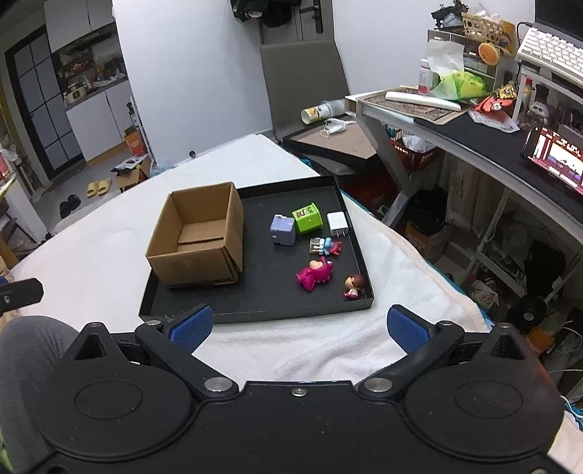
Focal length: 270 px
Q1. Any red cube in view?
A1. no

